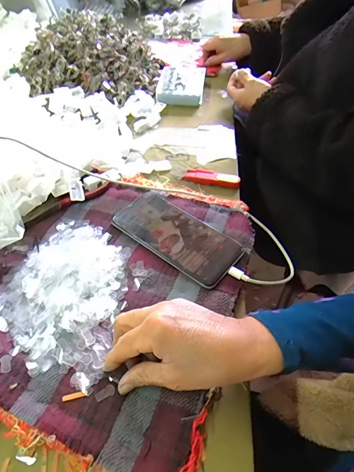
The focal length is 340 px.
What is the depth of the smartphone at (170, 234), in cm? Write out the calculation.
Edge pixels: (129, 204), (228, 270)
True size across the view ≈ 14.8 cm
Size in pixels = √((228 - 129)² + (270 - 204)²) = 119 px
Depth = focal length · true size / size in pixels = 340 · 14.8 / 119 = 42.3 cm
